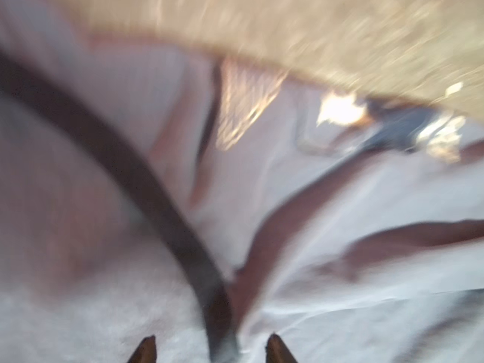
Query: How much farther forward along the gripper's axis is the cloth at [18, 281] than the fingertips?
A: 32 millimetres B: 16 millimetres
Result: A: 32 millimetres
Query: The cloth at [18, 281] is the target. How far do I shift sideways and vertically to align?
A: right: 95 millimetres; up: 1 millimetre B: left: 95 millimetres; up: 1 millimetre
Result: B: left: 95 millimetres; up: 1 millimetre
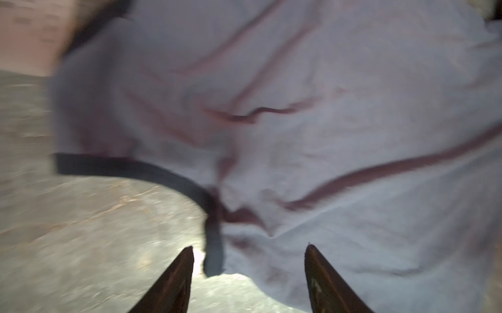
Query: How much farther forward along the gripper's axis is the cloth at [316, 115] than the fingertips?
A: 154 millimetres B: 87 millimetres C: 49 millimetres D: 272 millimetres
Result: A: 154 millimetres
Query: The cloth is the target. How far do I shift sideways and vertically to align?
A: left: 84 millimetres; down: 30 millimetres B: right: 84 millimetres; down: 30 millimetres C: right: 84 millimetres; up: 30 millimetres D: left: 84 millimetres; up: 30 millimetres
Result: C: right: 84 millimetres; up: 30 millimetres
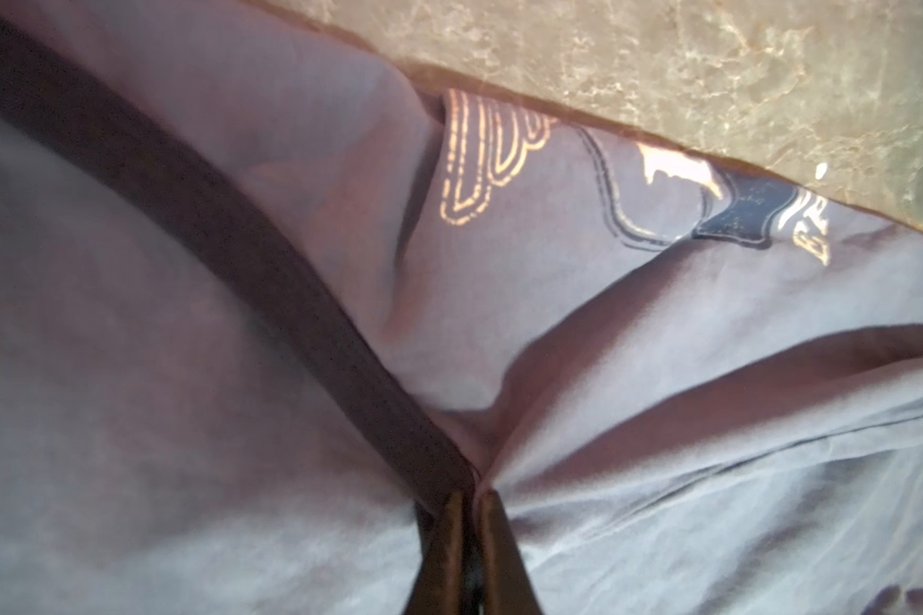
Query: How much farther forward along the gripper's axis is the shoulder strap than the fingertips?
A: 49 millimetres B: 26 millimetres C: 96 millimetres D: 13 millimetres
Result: B: 26 millimetres
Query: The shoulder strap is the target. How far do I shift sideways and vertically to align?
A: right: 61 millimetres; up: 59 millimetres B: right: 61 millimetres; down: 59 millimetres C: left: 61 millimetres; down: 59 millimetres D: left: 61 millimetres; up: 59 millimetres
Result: D: left: 61 millimetres; up: 59 millimetres
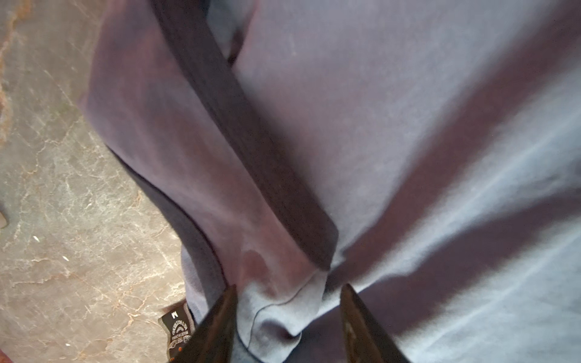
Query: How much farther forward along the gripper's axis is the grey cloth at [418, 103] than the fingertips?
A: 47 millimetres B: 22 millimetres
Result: B: 22 millimetres
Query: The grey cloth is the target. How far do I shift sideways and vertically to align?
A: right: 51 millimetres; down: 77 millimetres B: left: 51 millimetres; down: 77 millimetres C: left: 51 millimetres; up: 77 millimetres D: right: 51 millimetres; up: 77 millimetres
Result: D: right: 51 millimetres; up: 77 millimetres
